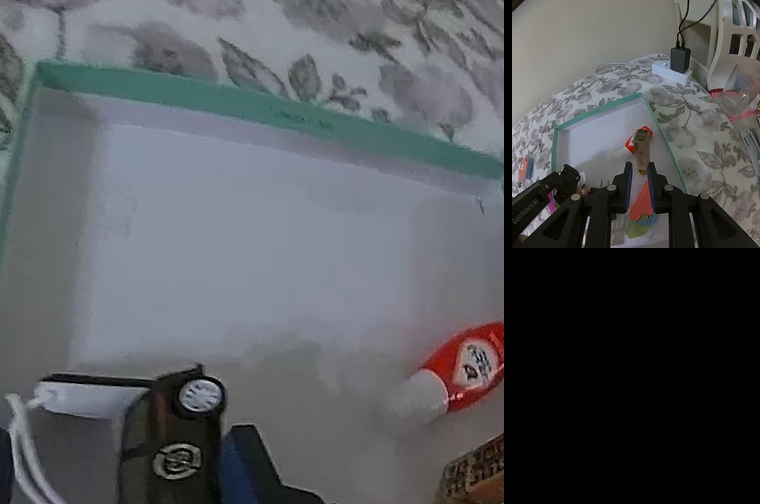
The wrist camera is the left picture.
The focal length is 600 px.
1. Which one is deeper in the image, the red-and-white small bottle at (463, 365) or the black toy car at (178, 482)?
The red-and-white small bottle
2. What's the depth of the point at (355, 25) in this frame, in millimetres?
336 millimetres
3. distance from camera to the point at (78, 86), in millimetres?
224 millimetres
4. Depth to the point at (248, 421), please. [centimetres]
20.7 centimetres
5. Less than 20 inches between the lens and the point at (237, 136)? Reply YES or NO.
YES
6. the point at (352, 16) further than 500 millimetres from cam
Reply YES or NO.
NO
